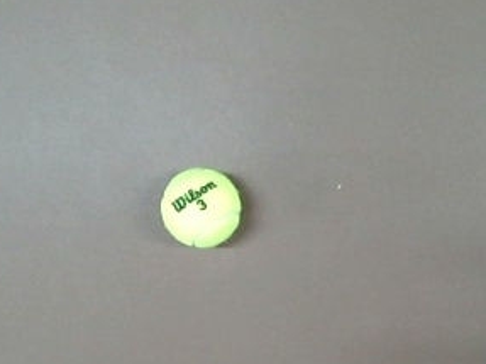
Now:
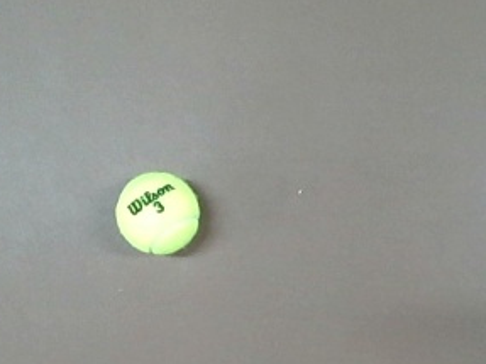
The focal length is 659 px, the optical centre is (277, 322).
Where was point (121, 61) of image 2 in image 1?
[166, 55]
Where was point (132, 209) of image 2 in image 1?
[176, 206]
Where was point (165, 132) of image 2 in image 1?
[208, 126]
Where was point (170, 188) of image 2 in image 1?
[213, 186]
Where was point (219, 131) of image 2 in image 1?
[261, 125]
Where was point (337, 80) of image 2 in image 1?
[380, 75]
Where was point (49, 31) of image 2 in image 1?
[97, 25]
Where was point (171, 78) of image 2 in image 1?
[215, 72]
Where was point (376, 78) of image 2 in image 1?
[419, 73]
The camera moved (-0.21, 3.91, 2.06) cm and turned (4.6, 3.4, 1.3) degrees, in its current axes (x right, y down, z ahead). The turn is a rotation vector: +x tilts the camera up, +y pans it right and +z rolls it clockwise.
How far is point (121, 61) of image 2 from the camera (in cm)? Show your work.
Match in image 1: (166, 55)
Lens distortion: small
With the camera's turn undone = (166, 55) rotated by (-4.6, -3.4, -1.3) degrees = (124, 115)
Parallax in y = 115 - 61 = 54 px
Pixels from centre = 115 - 322 = -207 px
Depth = (focal length × move down - pixels from centre × move ahead) / parallax = (659 × 3.91 - (-207) × 2.06) / 54 = (2576.69 - (-426.42)) / 54 = 3003.11 / 54 = 55.6 cm
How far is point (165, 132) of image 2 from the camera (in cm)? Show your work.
Match in image 1: (208, 126)
Lens distortion: small
With the camera's turn undone = (208, 126) rotated by (-4.6, -3.4, -1.3) degrees = (166, 183)
Parallax in y = 183 - 132 = 51 px
Pixels from centre = 183 - 322 = -139 px
Depth = (focal length × move down - pixels from centre × move ahead) / parallax = (659 × 3.91 - (-139) × 2.06) / 51 = (2576.69 - (-286.34)) / 51 = 2863.03 / 51 = 56.1 cm
